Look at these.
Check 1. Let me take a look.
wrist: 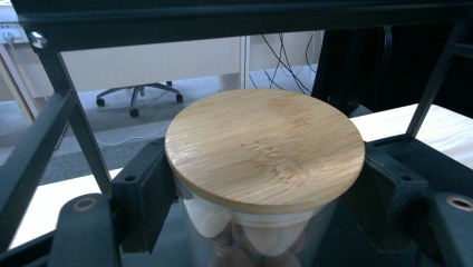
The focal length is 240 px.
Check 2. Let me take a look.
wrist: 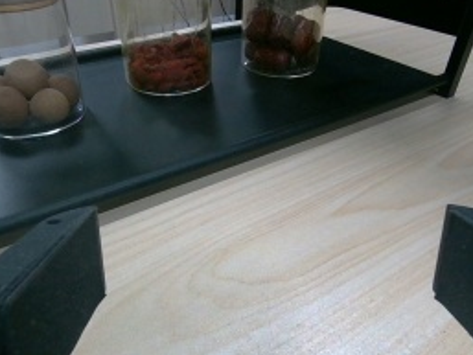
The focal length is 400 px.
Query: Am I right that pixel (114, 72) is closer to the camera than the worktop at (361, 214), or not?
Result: No.
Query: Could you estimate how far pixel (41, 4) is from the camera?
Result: 207 millimeters.
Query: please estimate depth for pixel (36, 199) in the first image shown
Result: 259 millimeters.
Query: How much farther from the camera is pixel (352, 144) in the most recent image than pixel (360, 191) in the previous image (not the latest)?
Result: 176 millimeters.
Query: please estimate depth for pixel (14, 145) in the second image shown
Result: 229 millimeters.
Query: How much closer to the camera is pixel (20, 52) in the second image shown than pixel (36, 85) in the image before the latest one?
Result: 963 millimeters.
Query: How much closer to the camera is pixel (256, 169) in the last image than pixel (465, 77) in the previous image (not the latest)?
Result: 484 millimeters.
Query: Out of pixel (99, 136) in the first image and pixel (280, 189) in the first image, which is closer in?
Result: Pixel (280, 189) in the first image.
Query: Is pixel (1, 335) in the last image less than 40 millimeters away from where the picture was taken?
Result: No.
